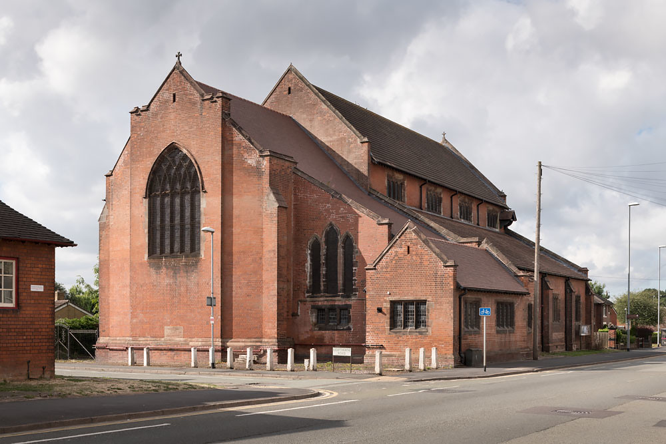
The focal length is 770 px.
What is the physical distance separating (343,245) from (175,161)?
9797 millimetres

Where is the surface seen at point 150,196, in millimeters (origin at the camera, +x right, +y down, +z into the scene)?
(-9472, -1351, 40062)

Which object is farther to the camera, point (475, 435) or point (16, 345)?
point (16, 345)

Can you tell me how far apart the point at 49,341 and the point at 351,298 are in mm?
16712

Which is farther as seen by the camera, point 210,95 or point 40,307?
point 210,95

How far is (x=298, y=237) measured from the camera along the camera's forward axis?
38.4 m

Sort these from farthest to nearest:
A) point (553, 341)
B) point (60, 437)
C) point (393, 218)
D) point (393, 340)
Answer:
1. point (553, 341)
2. point (393, 218)
3. point (393, 340)
4. point (60, 437)

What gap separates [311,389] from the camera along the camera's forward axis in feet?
69.4

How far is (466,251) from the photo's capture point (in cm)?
3822

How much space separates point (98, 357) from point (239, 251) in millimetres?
10079

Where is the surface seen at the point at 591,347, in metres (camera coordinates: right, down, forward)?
(18.55, 9.03, 55.25)

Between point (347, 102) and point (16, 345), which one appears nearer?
point (16, 345)

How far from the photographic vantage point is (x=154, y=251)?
1559 inches

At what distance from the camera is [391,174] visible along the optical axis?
4628 centimetres

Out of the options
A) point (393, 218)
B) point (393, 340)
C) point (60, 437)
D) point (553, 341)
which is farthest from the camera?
point (553, 341)

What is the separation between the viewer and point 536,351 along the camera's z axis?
39188mm

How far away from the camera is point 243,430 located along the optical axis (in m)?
13.0

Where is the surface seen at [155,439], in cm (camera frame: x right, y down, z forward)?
(-277, 340, 1204)

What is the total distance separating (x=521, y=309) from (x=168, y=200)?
1901 centimetres

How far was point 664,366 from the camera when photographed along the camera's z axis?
35.8 m

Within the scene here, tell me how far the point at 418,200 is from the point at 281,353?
16.9 metres

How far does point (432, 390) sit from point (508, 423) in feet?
25.1

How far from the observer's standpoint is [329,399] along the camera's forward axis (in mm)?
18766
